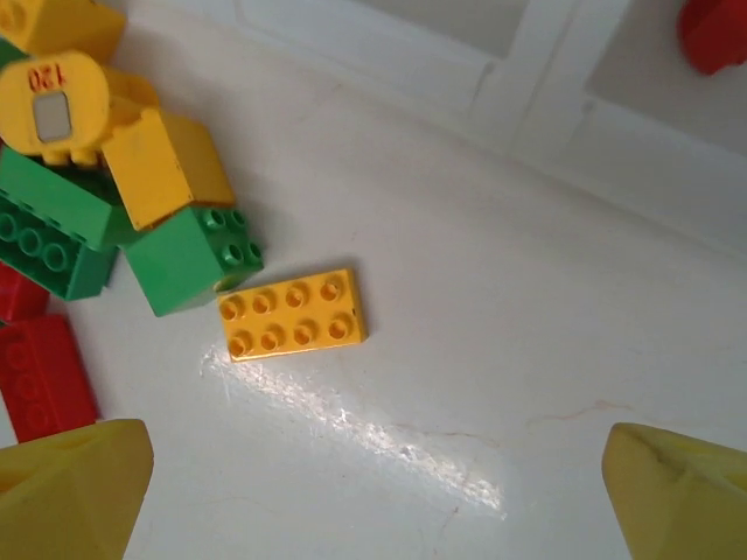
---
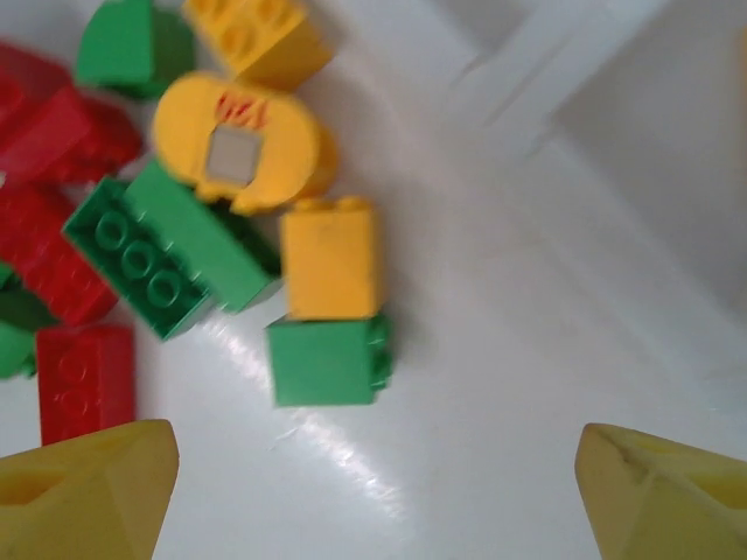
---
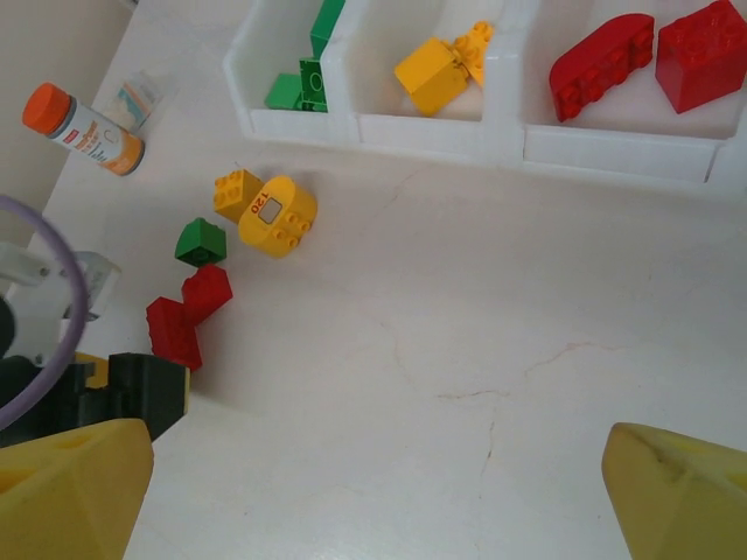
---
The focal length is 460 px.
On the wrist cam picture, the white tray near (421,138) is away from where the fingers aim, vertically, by 2.1 centimeters up.
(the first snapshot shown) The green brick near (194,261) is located 12.1 centimeters from the end effector's fingertips.
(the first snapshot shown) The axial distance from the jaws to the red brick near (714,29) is 8.7 centimeters.
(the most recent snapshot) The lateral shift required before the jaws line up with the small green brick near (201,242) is 14.9 centimeters left.
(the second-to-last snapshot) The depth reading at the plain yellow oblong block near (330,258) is 16.3 centimeters.
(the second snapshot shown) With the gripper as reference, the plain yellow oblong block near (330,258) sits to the left.
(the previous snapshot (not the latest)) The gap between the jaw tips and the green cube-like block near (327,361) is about 7.7 centimeters.
